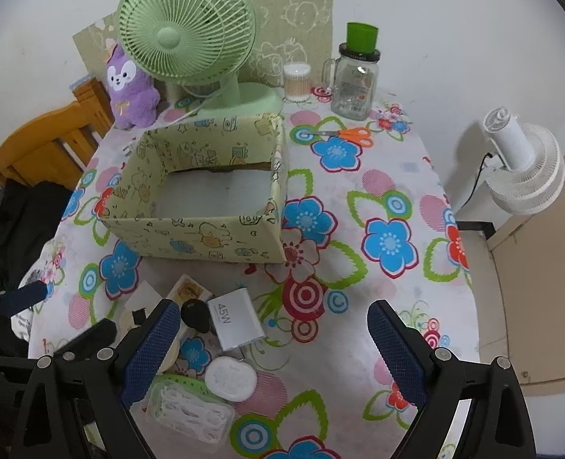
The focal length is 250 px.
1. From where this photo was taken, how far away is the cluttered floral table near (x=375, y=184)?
The cluttered floral table near (x=375, y=184) sits about 343 millimetres away.
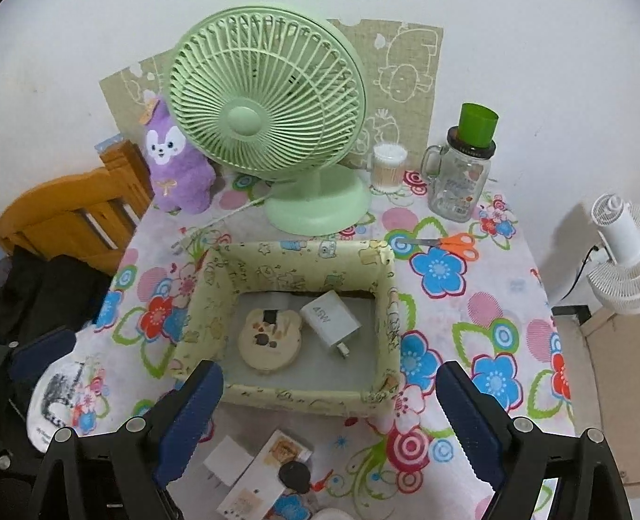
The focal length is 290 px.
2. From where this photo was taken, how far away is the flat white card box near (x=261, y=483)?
The flat white card box near (x=261, y=483) sits about 219 millimetres away.
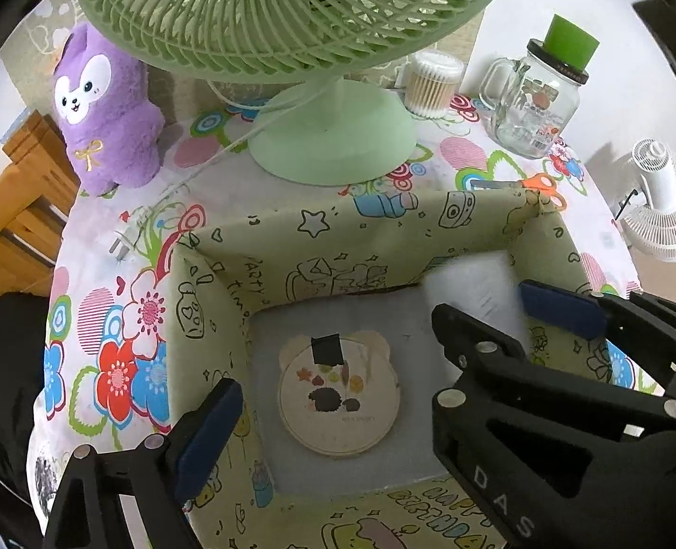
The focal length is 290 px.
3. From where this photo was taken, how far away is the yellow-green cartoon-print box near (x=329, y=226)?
The yellow-green cartoon-print box near (x=329, y=226) sits about 123 millimetres away.
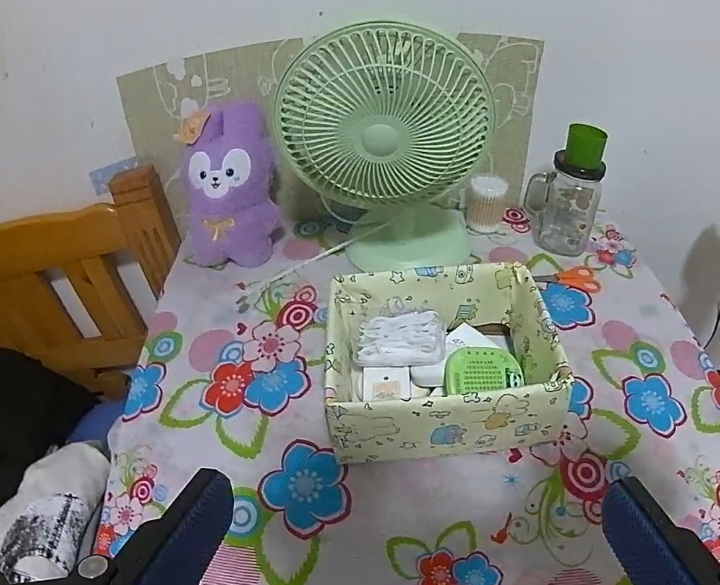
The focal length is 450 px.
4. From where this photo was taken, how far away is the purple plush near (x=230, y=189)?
The purple plush near (x=230, y=189) sits about 558 millimetres away.
